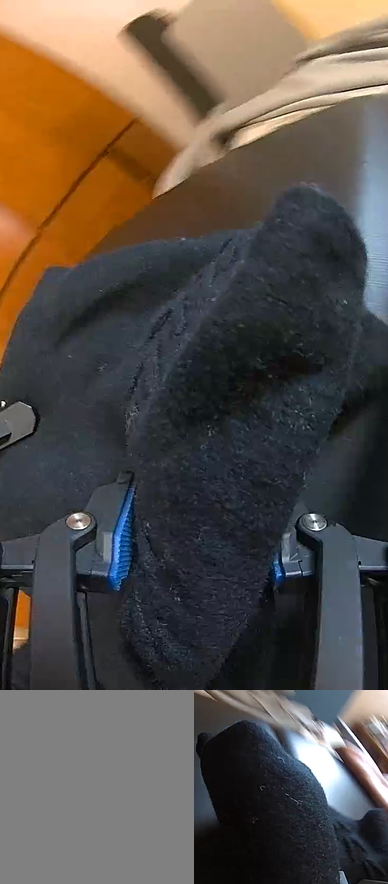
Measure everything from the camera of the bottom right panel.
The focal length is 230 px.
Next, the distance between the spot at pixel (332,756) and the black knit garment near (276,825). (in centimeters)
About 61.4 cm
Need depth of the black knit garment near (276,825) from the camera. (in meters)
About 0.091 m
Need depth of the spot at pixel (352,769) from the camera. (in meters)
About 0.665 m
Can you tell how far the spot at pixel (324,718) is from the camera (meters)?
About 1.190 m
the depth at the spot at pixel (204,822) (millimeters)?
About 241 mm
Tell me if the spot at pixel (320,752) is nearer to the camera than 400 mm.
No
